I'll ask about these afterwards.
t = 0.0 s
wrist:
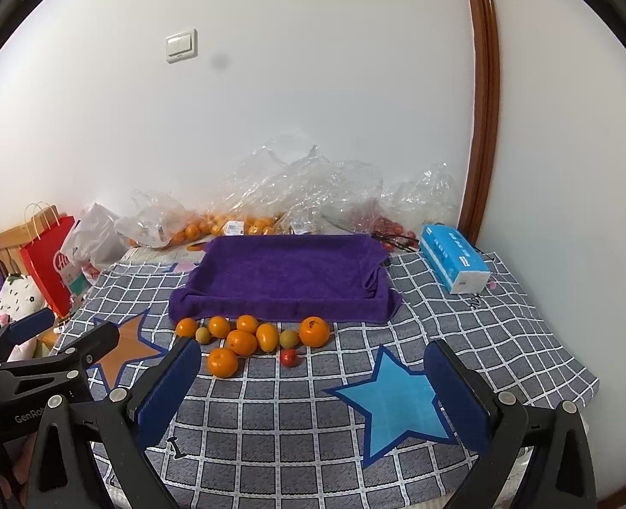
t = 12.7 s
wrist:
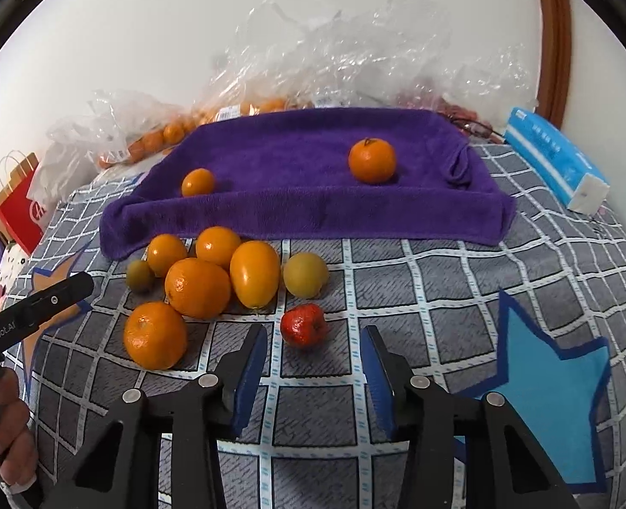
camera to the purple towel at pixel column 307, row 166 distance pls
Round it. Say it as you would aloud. Ten inches.
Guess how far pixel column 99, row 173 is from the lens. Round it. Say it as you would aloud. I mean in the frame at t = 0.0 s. Twenty-three inches.
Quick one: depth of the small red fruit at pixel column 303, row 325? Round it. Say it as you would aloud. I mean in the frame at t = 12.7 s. Five inches.
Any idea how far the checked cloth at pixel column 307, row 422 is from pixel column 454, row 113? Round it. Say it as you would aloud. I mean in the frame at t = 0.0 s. Thirty inches.
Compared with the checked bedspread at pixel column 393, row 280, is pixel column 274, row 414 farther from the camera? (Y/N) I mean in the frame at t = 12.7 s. N.
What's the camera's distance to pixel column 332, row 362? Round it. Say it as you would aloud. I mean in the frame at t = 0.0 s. Thirteen inches.
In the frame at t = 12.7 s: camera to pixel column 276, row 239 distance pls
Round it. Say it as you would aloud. Seven inches.
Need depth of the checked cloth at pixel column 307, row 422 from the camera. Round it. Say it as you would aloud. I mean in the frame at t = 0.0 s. Ten inches.
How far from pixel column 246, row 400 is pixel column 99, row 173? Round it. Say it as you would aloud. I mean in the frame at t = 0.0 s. Thirty-two inches.
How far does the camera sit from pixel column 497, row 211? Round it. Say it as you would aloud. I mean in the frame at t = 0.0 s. Twenty-three inches.
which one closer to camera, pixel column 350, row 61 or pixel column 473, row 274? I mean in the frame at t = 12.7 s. Pixel column 473, row 274.
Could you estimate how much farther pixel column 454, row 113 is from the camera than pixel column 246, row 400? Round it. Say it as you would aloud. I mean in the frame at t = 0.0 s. Eleven inches.
